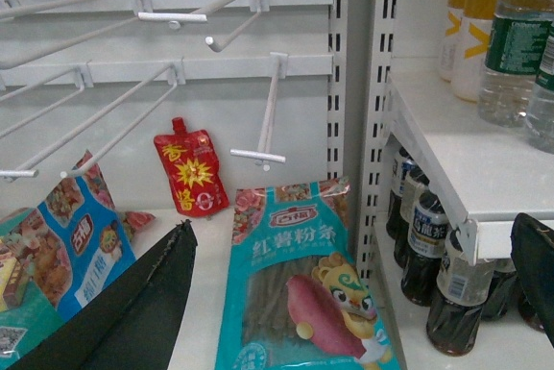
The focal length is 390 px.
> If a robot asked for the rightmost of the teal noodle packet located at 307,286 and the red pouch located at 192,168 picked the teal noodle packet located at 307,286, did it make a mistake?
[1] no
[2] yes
[1]
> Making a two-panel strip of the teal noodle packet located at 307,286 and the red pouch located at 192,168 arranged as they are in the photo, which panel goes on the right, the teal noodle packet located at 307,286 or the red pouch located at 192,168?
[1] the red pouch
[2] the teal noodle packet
[2]
